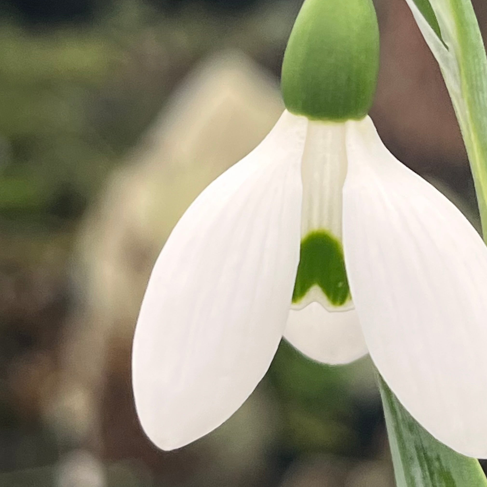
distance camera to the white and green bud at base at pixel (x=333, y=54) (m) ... 0.093
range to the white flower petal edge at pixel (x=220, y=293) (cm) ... 9.2
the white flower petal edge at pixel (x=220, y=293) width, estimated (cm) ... 1.1
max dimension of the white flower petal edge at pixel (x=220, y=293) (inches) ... 1.1
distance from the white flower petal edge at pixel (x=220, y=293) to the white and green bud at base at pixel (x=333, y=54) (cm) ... 2.0
